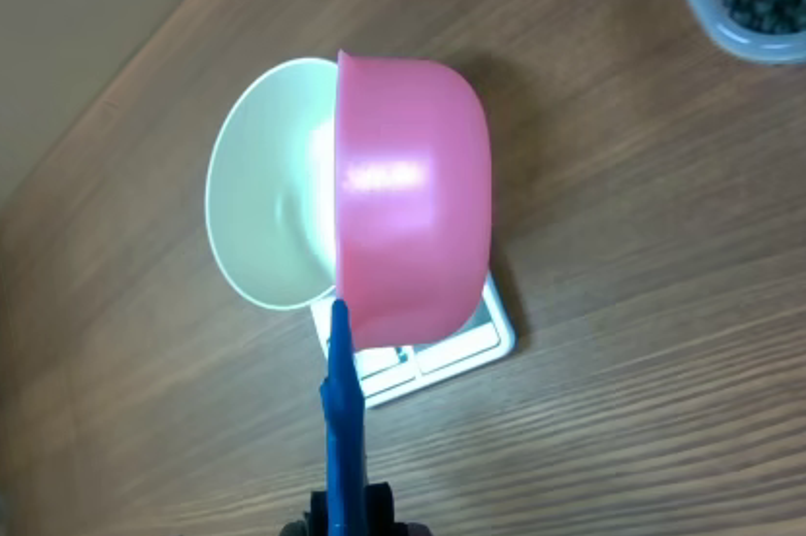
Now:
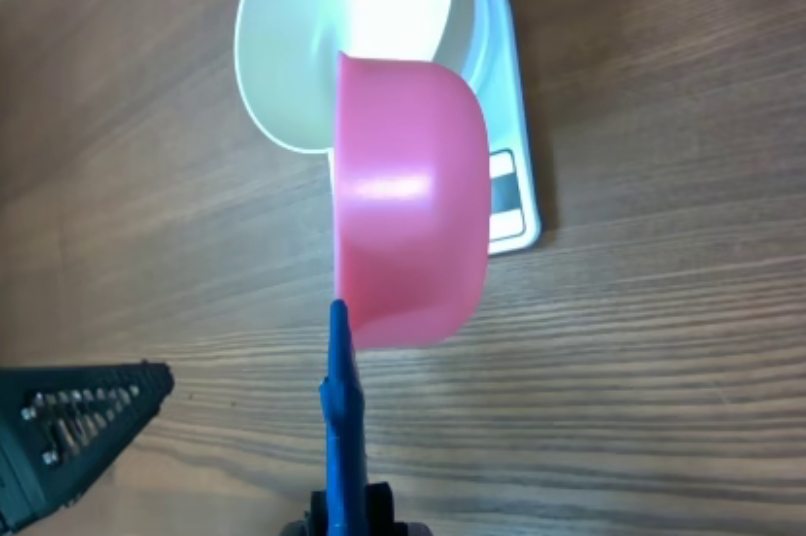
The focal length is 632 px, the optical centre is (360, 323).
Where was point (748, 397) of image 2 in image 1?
[747, 462]
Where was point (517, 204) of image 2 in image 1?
[488, 319]
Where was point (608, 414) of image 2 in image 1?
[620, 502]
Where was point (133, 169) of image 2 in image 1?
[134, 340]
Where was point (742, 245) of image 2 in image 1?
[701, 320]
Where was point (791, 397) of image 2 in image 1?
[786, 455]
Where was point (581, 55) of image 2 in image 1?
[516, 176]
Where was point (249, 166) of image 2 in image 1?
[240, 320]
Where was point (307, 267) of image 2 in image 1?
[309, 405]
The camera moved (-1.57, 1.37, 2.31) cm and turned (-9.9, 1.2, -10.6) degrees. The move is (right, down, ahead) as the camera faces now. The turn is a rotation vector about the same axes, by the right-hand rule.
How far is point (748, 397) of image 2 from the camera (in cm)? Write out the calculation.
Same point in image 1: (747, 462)
Lens distortion: small
Without the rotation = (747, 462) rotated by (9.9, -1.2, 10.6) degrees = (697, 414)
Disparity in x = 697 − 748 = -51 px
Pixels from centre = 697 − 360 = 337 px
Depth = (focal length × move right − pixels from centre × move ahead) / disparity = (632 × (-1.57) − 337 × 2.31) / (-51) = (-992.24 − 778.47) / (-51) = -1770.71 / (-51) = 34.7 cm
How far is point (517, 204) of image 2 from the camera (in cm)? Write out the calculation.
Same point in image 1: (488, 319)
Lens distortion: small
Without the rotation = (488, 319) rotated by (9.9, -1.2, 10.6) degrees = (485, 232)
Disparity in x = 485 − 517 = -32 px
Pixels from centre = 485 − 360 = 125 px
Depth = (focal length × move right − pixels from centre × move ahead) / disparity = (632 × (-1.57) − 125 × 2.31) / (-32) = (-992.24 − 288.75) / (-32) = -1280.99 / (-32) = 40.0 cm
